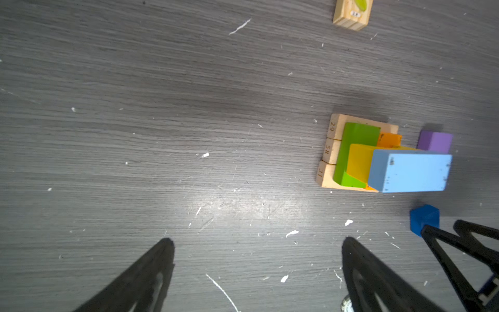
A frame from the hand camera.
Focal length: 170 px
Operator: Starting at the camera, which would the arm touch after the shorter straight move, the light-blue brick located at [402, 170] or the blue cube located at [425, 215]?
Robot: the light-blue brick
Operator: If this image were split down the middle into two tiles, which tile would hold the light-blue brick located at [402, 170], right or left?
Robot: right
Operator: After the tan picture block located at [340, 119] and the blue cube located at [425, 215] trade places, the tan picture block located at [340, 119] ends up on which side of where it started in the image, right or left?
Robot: right
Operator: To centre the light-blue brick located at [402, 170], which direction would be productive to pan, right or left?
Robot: right
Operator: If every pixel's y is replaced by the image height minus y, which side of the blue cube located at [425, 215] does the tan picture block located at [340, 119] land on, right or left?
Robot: left
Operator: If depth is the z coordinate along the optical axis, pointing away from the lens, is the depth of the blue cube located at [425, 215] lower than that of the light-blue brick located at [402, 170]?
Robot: no
